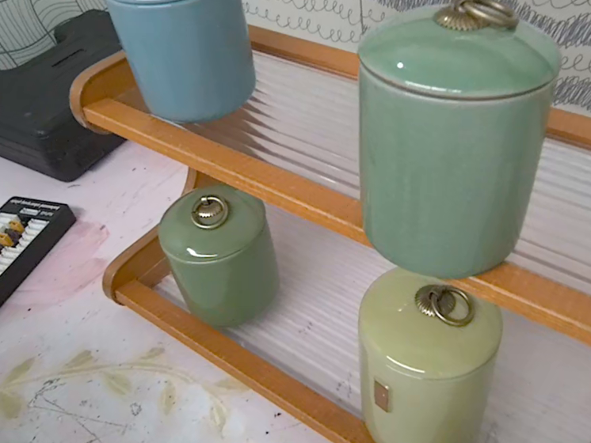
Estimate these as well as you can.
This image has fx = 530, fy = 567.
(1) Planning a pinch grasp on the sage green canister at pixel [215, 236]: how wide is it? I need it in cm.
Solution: 7.0
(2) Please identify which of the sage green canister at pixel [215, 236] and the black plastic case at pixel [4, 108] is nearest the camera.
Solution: sage green canister
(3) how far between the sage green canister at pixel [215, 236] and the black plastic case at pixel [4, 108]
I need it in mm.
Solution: 362
